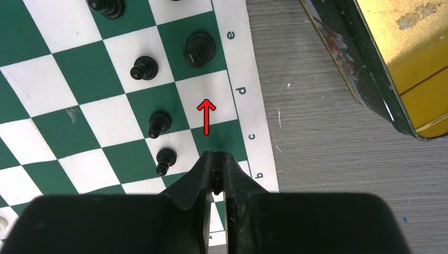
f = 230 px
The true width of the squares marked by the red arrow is 1.4 in.
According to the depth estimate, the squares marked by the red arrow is 6.5 in from the camera.
